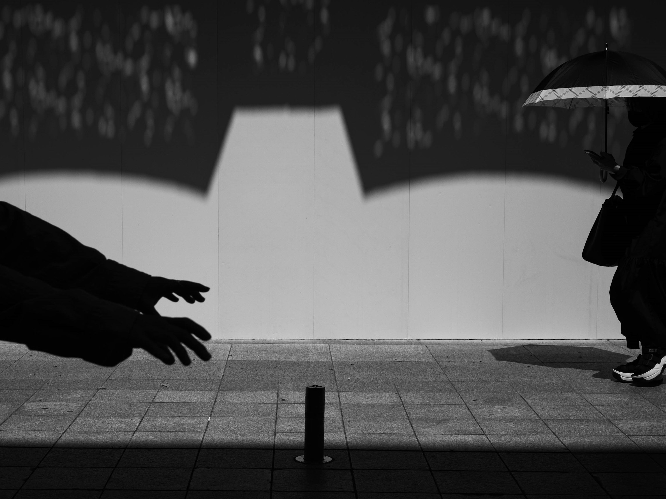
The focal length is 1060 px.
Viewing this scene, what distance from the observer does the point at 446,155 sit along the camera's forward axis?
9.95m

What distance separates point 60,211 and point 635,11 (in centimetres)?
563

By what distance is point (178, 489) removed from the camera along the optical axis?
17.7 ft

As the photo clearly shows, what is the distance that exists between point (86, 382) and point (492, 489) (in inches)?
148

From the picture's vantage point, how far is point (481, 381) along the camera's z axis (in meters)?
8.33

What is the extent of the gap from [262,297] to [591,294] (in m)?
3.10

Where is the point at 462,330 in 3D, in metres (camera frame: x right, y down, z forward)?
(1.22, 0.77, 10.13)

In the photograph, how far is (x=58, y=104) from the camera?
9.82 m

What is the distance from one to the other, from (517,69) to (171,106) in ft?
10.5

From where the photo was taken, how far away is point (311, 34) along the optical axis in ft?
32.1

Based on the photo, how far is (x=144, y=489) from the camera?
5391 millimetres

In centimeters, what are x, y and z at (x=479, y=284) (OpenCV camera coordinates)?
(138, 34, 1009)

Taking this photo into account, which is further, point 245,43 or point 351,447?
point 245,43

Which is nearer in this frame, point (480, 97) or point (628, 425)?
point (628, 425)

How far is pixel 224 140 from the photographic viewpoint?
985 cm

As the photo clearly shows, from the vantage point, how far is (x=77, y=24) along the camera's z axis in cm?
976

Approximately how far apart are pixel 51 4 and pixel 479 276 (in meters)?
4.70

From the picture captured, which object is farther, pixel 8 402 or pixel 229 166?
pixel 229 166

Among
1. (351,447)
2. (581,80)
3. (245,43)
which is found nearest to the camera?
(351,447)

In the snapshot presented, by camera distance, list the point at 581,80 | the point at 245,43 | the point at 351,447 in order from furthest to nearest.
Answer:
1. the point at 245,43
2. the point at 581,80
3. the point at 351,447

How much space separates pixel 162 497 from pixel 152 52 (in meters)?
5.50

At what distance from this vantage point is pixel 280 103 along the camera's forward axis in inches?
387

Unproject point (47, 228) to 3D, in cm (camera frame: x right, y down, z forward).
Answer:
(-76, -6, 280)
